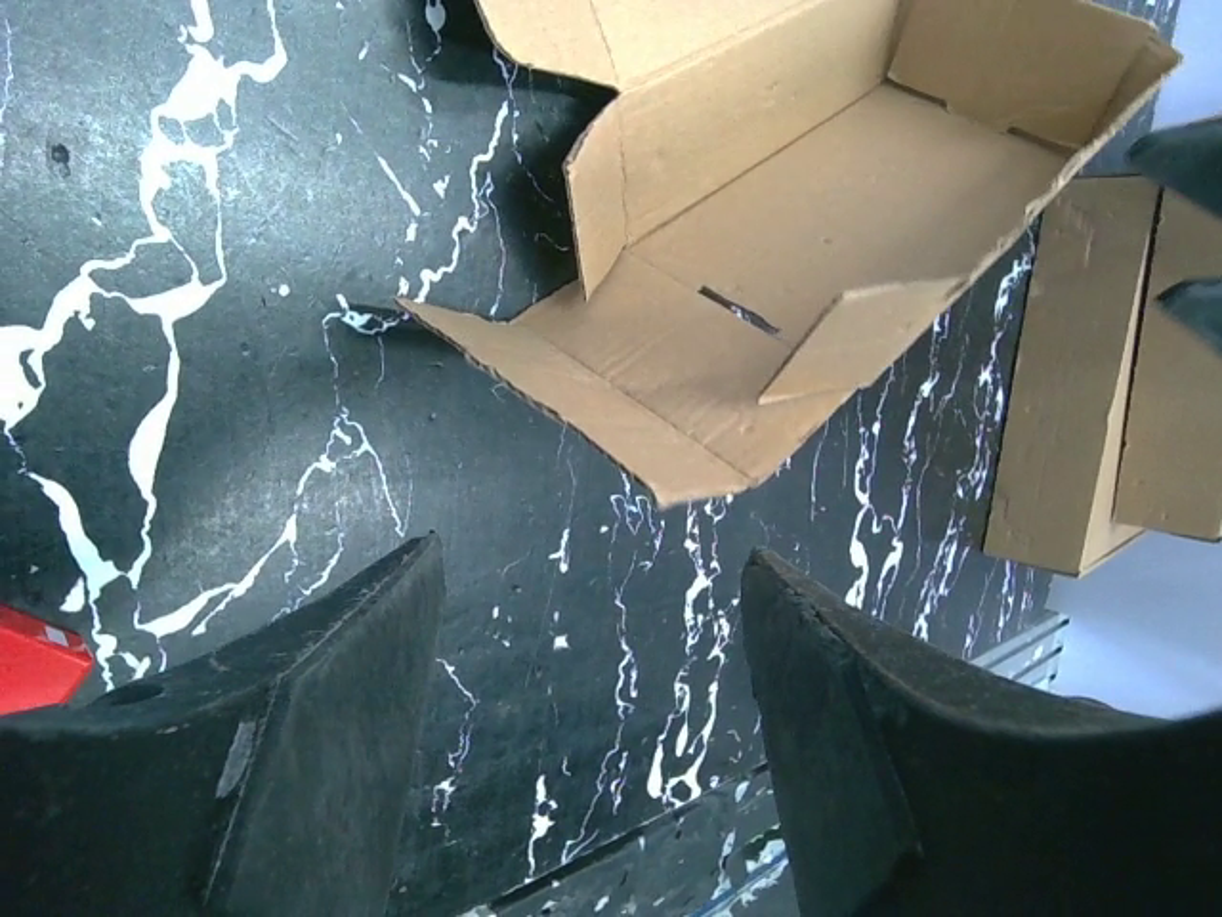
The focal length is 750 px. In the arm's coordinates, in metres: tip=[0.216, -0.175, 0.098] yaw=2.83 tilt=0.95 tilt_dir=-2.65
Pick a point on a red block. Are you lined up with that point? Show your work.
Red block: pixel (44, 660)
Where the gripper would land if lowered vertically: (383, 477)
Offset right in the picture ≈ -0.082 m
Offset up in the picture ≈ -0.021 m
Picture right, in the arm's axes = (cos(yaw), sin(yaw)) = (cos(2.83), sin(2.83)) = (-0.952, 0.307)
Picture up, in the arm's axes = (-sin(yaw), cos(yaw)) = (-0.307, -0.952)
Move = offset right × picture right + offset up × picture up = -0.082 × (-0.952, 0.307) + (-0.021) × (-0.307, -0.952) = (0.085, -0.005) m
Target = tip + move = (0.216, -0.175) + (0.085, -0.005) = (0.301, -0.180) m
Length of the move = √(0.085² + (-0.005)²) = 0.085 m
Lined up (within 0.02 m)? 0.085 ≥ 0.02, so no
